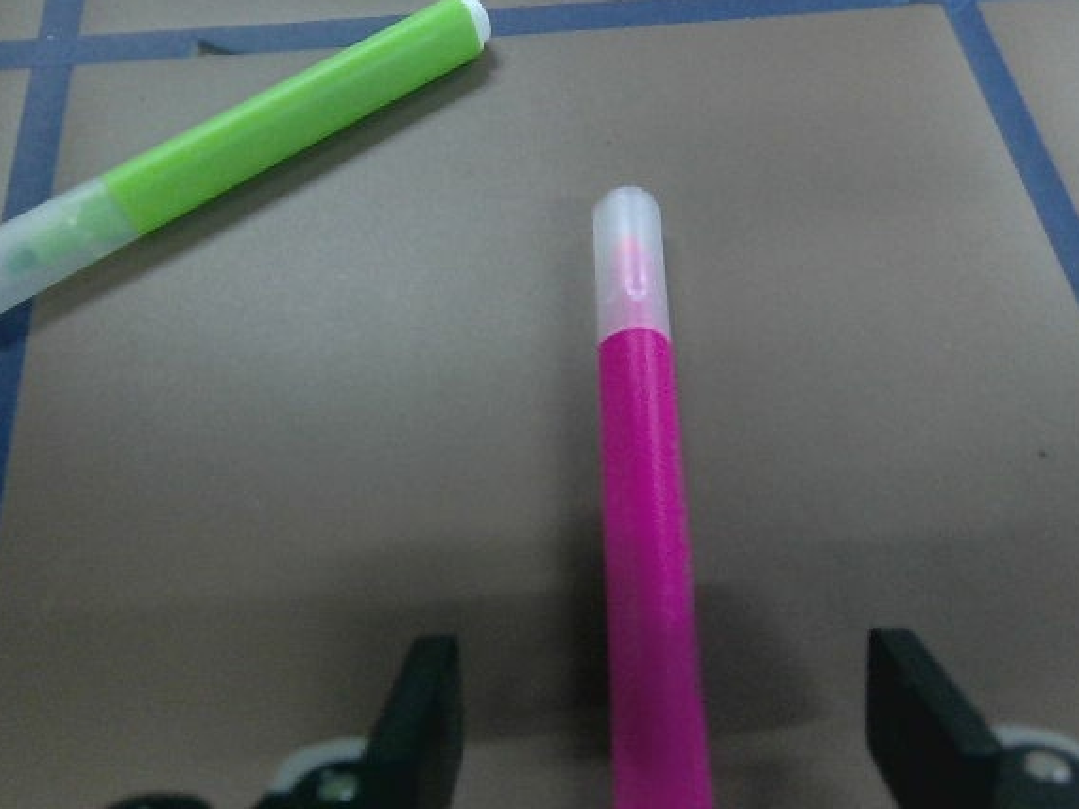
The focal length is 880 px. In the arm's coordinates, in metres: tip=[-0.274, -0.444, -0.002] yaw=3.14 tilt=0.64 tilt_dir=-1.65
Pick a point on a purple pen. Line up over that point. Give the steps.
Purple pen: at (660, 743)
Spot straight below the gripper: (659, 671)
Error right in the image ≈ -0.002 m
Error up in the image ≈ -0.013 m
Image right, in the arm's axes = (cos(yaw), sin(yaw)) = (cos(3.14), sin(3.14)) = (-1.000, 0.002)
Image up, in the arm's axes = (-sin(yaw), cos(yaw)) = (-0.002, -1.000)
Move = error right × image right + error up × image up = -0.002 × (-1.000, 0.002) + (-0.013) × (-0.002, -1.000) = (0.002, 0.013) m
New position = tip + move = (-0.274, -0.444) + (0.002, 0.013) = (-0.272, -0.431) m
Distance to move = √(0.002² + 0.013²) = 0.013 m
Lined up before the move (within 0.02 m)? 0.013 < 0.02, so yes
